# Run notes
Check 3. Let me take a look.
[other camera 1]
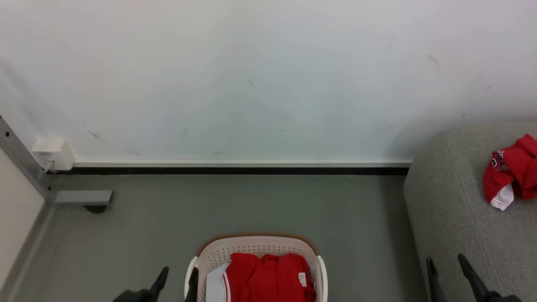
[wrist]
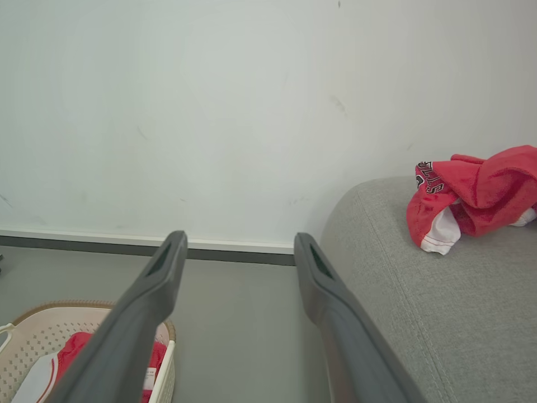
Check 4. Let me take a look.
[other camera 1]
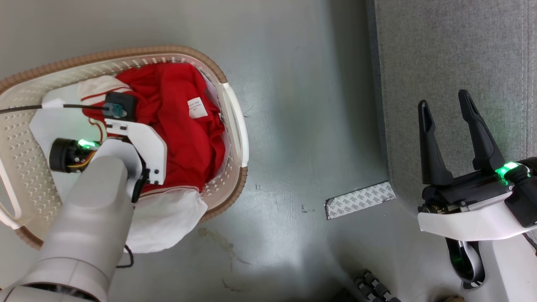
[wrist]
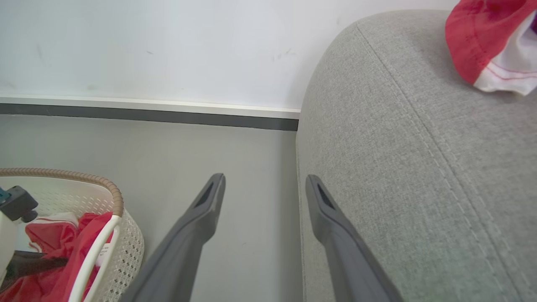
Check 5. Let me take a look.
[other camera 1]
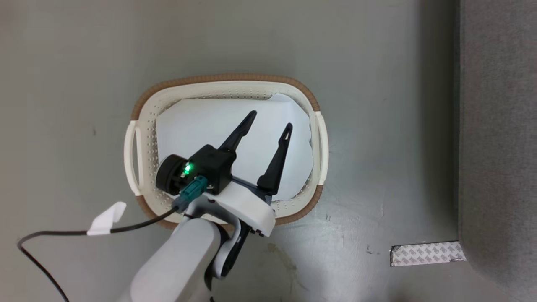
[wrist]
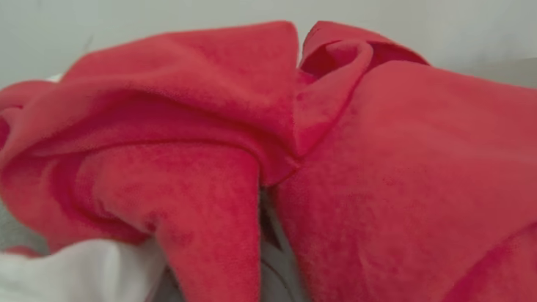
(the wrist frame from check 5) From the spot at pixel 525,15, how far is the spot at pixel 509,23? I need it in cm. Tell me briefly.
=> Estimated: 3.0 centimetres.
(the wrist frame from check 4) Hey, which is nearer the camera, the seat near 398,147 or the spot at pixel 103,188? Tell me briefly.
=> The seat near 398,147 is closer to the camera.
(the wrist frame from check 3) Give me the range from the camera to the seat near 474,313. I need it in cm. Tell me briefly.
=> 24.0 centimetres, roughly.
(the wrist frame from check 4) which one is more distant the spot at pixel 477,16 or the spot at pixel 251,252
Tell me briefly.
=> The spot at pixel 251,252 is further.
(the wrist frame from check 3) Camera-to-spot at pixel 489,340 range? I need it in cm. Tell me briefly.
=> It's 21.9 centimetres away.
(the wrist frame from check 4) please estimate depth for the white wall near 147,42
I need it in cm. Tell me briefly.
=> Close to 42.5 centimetres.
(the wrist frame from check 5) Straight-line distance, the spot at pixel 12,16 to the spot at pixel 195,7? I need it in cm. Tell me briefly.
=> About 14.3 centimetres, straight-line.
